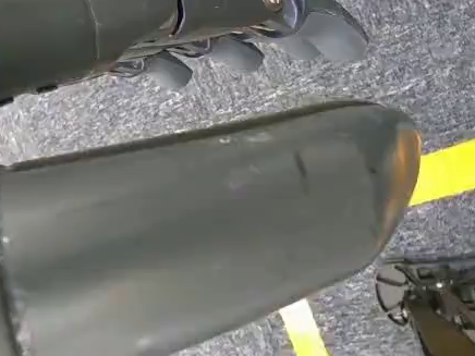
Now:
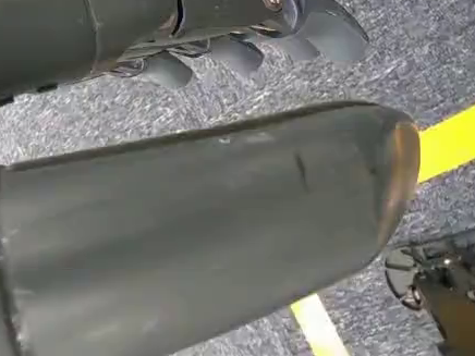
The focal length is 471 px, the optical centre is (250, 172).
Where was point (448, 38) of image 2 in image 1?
[471, 64]
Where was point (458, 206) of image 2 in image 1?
[456, 231]
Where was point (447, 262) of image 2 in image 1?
[439, 286]
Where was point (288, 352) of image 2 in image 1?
[269, 346]
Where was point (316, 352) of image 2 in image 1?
[297, 350]
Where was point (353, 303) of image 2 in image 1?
[340, 309]
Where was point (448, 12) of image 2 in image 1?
out of view
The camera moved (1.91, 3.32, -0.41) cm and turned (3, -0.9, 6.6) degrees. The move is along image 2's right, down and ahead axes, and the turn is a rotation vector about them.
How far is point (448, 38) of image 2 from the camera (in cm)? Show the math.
Same point in image 1: (471, 64)
Lens distortion: small
With the camera's turn undone = (471, 64) rotated by (-3, 0.9, -6.6) degrees = (465, 64)
Parallax in y = 64 - 38 = 26 px
Pixels from centre = 64 - 172 = -108 px
Depth = (focal length × move down - pixels from centre × move ahead) / parallax = (471 × 3.32 - (-108) × (-0.41)) / 26 = (1563.72 - 44.28) / 26 = 1519.44 / 26 = 58.4 cm
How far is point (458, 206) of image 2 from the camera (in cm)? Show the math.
Same point in image 1: (456, 231)
Lens distortion: small
With the camera's turn undone = (456, 231) rotated by (-3, 0.9, -6.6) degrees = (473, 232)
Parallax in y = 232 - 206 = 26 px
Pixels from centre = 232 - 172 = 60 px
Depth = (focal length × move down - pixels from centre × move ahead) / parallax = (471 × 3.32 - 60 × (-0.41)) / 26 = (1563.72 - (-24.6)) / 26 = 1588.32 / 26 = 61.1 cm
